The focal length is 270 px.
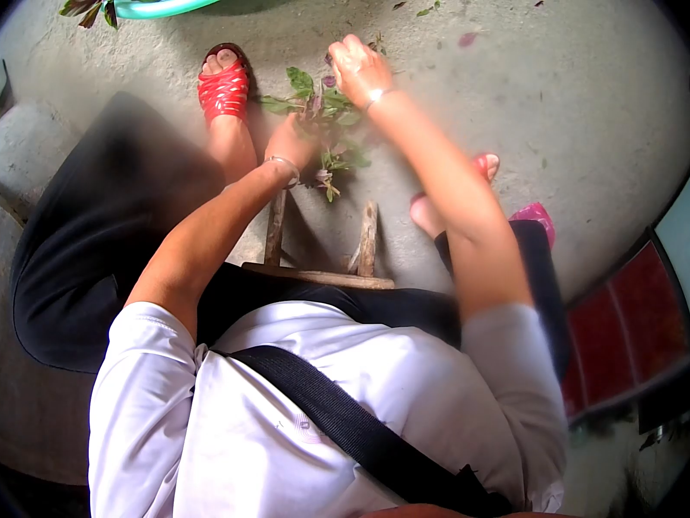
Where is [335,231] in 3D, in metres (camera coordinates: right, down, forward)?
(-0.023, -0.067, 0.643)

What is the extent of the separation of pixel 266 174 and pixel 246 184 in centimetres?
3.5

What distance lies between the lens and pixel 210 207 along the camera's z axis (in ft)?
0.747

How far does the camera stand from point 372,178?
0.520 metres

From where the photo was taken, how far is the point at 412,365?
167 millimetres

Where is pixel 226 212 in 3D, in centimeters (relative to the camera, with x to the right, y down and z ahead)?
(-11.6, -4.5, 23.7)

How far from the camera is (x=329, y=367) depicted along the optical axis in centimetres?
16.6

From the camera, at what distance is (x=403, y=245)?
712 millimetres

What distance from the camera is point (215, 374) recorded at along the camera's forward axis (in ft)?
0.454

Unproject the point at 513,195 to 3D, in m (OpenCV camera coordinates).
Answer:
(0.426, -0.158, 0.558)

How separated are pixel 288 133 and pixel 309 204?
0.234 metres

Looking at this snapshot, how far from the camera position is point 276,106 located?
368 millimetres

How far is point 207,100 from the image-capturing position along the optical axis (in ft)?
1.029

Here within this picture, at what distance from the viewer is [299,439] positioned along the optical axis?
0.111 meters
